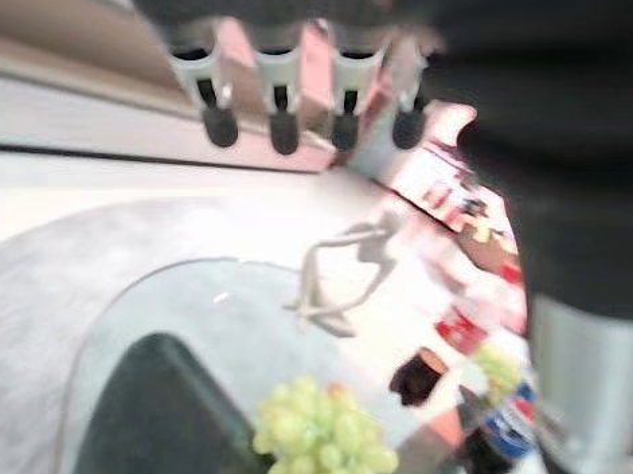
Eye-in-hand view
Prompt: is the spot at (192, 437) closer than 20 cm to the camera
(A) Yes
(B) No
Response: B

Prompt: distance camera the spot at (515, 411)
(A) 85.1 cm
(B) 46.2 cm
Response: B

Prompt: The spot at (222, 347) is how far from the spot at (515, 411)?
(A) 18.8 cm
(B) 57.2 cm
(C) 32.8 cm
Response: C

